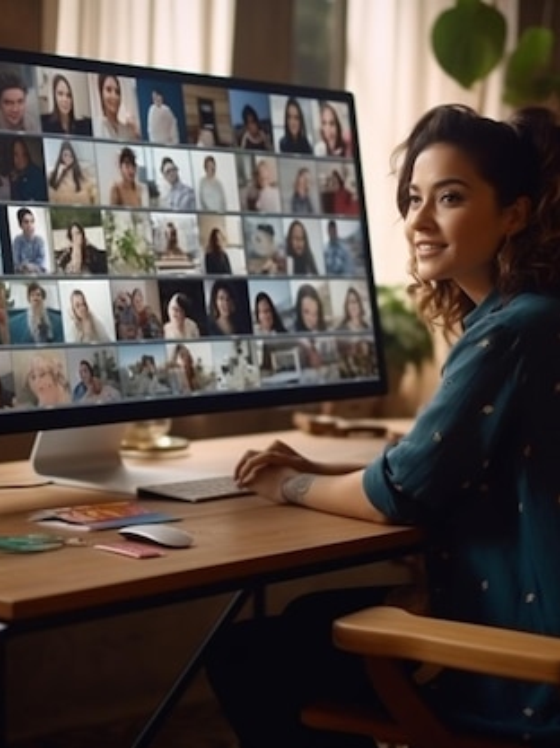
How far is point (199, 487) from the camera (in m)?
2.547
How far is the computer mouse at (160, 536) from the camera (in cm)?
210.2
